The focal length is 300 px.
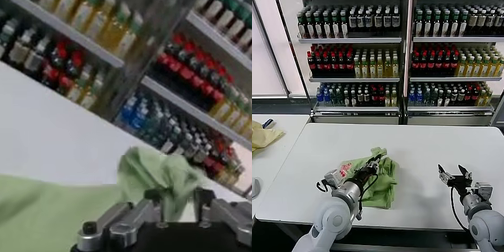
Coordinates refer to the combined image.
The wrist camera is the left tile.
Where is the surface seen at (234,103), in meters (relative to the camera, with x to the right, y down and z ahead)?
(0.571, -0.118, 1.493)

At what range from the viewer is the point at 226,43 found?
1.326 meters

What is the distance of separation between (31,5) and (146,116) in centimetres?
71.8

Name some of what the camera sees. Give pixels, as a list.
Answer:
- green cloth (164, 174)

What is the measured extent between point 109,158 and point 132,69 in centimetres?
82.1

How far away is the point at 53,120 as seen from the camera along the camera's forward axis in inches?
19.95

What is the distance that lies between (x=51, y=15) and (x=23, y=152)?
0.940 meters

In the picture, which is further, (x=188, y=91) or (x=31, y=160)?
(x=188, y=91)

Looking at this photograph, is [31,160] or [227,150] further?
[227,150]

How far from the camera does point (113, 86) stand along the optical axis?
54.24 inches

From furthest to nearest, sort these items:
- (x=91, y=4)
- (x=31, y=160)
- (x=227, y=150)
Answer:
(x=227, y=150) → (x=91, y=4) → (x=31, y=160)

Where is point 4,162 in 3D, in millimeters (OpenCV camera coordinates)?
(-145, 44, 378)

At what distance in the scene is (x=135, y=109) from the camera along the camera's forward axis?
1.505m

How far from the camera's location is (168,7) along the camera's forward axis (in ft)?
3.877

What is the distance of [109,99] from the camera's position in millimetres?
1359

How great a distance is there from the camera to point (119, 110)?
139.4cm

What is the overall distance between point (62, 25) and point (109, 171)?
0.909 metres

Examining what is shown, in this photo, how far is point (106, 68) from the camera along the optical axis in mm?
1497
